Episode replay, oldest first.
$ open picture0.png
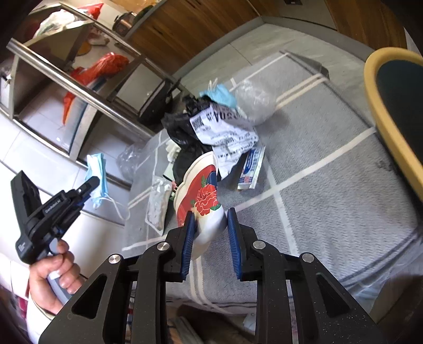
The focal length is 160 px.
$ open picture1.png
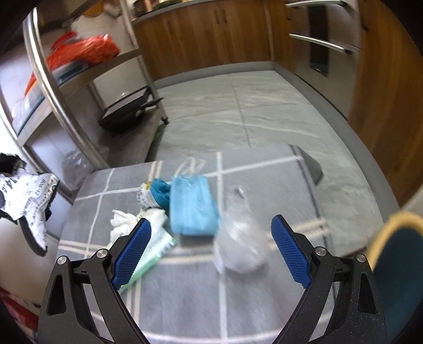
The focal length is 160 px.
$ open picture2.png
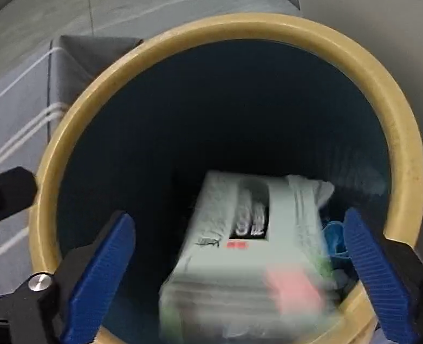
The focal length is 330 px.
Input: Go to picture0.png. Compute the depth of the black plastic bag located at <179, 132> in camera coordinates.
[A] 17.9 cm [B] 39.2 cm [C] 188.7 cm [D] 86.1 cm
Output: A
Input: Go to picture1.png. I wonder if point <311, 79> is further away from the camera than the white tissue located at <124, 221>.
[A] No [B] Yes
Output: B
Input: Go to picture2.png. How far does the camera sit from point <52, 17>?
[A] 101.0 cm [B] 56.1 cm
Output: A
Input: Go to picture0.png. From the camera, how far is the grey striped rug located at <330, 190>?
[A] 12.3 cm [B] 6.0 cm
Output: A
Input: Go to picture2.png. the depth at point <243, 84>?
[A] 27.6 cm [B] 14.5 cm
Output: A
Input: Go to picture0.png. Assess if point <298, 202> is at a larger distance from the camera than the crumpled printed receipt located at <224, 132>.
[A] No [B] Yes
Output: A
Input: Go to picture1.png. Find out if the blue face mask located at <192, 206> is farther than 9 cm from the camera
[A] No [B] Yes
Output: B
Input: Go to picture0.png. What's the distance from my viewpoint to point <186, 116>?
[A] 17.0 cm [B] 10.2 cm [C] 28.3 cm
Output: A
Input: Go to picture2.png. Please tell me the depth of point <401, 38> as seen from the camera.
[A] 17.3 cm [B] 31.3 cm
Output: A
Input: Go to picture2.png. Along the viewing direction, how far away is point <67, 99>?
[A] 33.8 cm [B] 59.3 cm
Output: A
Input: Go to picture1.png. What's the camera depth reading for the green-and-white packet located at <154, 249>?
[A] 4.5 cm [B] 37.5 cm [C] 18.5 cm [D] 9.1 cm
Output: C
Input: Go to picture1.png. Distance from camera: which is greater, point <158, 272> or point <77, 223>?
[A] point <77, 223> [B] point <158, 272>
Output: A
